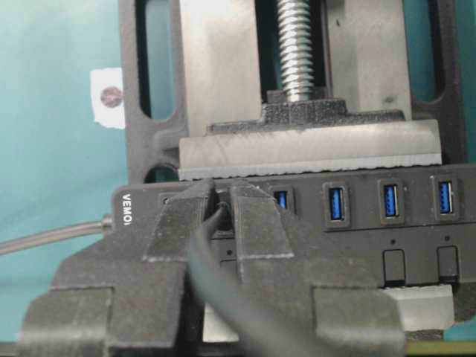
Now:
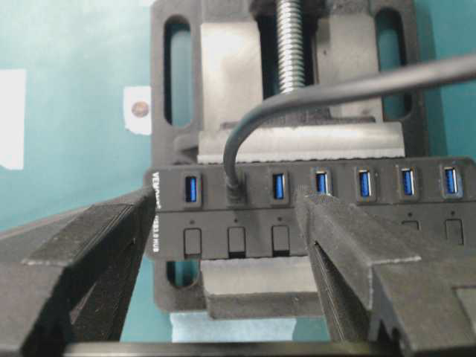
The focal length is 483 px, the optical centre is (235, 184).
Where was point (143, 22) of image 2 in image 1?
out of view
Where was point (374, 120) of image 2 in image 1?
[402, 116]
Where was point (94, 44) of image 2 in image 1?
[50, 16]
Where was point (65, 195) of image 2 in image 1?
[27, 205]
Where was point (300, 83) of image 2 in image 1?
[307, 68]
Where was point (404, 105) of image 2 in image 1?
[434, 83]
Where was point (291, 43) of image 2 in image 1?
[295, 15]
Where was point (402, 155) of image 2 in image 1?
[439, 161]
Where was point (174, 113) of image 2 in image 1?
[153, 101]
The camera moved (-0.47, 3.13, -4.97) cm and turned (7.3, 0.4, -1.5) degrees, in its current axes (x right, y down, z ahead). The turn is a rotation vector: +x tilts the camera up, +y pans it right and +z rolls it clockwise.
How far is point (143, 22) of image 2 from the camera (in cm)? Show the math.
Same point in image 1: out of view, so can't triangulate
Depth by eye ~ 30.0 cm
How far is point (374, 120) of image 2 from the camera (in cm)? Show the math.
Same point in image 1: (402, 116)
Lens distortion: small
Corrected for the turn = (402, 116) rotated by (-7.3, -0.4, 1.5) degrees = (398, 182)
Parallax in y = 182 - 120 = 62 px
Pixels from centre = 182 - 184 = -2 px
Depth = (focal length * move down - pixels from centre * move ahead) / parallax = (483 * 3.13 - (-2) * (-4.97)) / 62 = (1511.79 - 9.94) / 62 = 1501.85 / 62 = 24.2 cm
